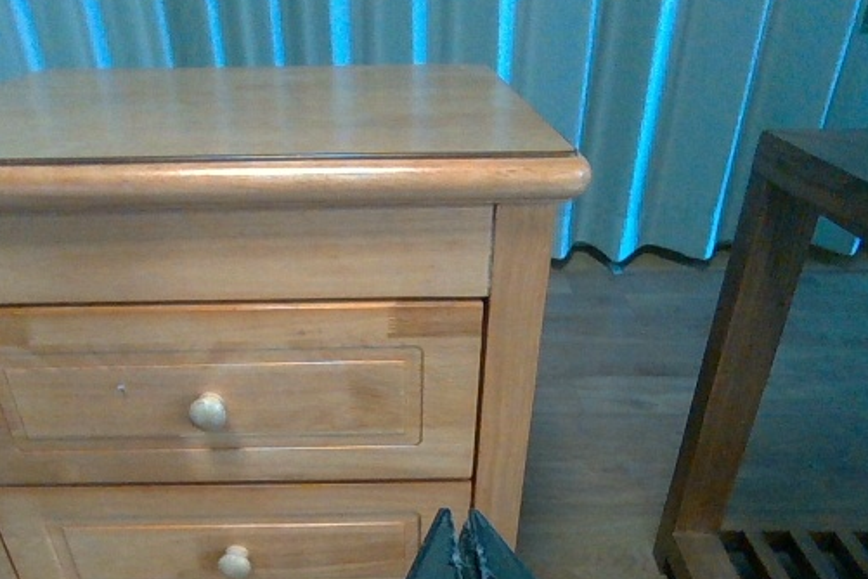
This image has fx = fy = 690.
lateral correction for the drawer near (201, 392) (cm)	13.6 to the left
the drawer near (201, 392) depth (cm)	47.5
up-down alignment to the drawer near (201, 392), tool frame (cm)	18.1 down
